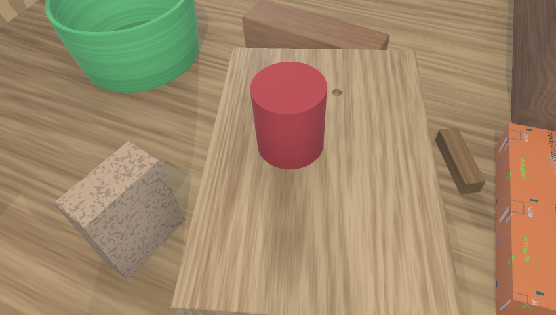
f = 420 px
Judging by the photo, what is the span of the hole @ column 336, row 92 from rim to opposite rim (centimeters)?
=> 0.8cm
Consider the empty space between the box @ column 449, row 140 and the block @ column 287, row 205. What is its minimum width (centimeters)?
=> 2.4cm
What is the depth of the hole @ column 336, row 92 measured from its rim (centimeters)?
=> 0.3cm
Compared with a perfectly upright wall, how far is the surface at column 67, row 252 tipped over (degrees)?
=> 90 degrees
